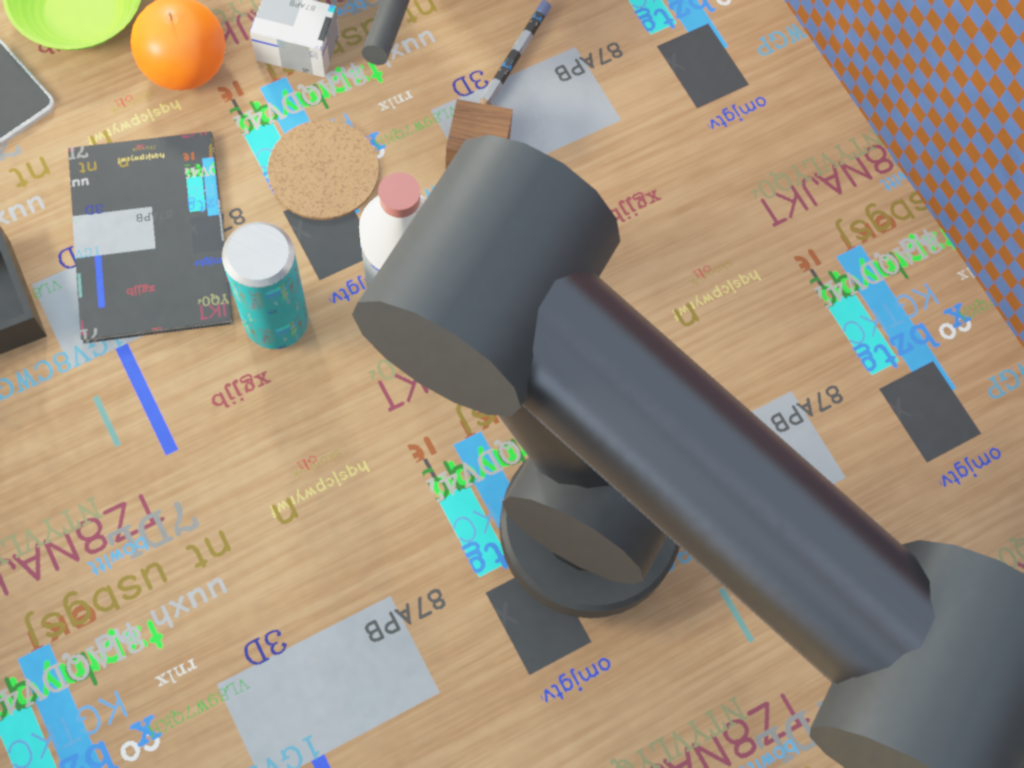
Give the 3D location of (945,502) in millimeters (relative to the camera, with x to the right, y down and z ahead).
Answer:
(350, 96, 1163)

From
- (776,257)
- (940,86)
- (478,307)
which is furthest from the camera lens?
(776,257)

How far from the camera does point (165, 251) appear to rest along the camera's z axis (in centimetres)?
119.4

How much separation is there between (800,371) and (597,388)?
0.473 m

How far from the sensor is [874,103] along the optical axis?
1258mm

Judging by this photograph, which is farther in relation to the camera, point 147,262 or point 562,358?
point 147,262

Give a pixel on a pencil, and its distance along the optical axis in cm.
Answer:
(515, 53), 127.6 cm

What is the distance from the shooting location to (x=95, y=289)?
3.870ft

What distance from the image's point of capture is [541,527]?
3.191 feet

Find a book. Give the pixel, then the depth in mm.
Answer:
(148,237), 1198 mm

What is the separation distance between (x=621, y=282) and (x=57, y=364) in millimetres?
468

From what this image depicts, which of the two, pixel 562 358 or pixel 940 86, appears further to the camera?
pixel 940 86

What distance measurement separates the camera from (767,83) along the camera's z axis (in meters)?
1.290

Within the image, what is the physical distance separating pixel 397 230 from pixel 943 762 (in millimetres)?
533

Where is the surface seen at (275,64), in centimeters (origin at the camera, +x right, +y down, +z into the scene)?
(-20.9, -28.2, 126.9)

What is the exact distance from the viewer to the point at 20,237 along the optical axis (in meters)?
1.202

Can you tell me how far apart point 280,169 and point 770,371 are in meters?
0.449

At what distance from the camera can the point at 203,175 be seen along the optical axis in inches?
48.04

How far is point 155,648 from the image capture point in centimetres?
109.2
